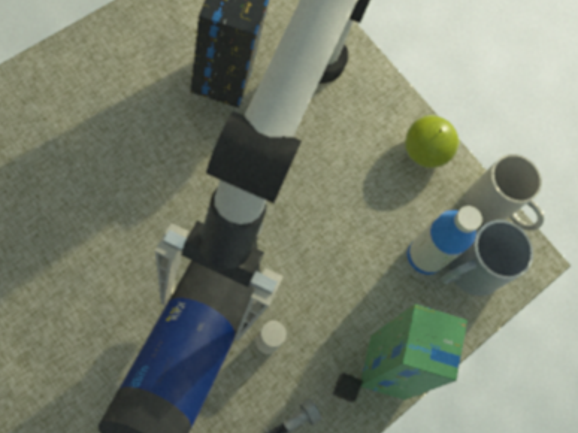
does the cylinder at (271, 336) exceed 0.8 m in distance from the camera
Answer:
Yes.
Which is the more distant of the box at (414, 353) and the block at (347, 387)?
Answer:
block
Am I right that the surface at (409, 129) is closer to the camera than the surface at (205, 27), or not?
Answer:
No.
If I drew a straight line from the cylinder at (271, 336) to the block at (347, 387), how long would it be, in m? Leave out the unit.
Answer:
0.122
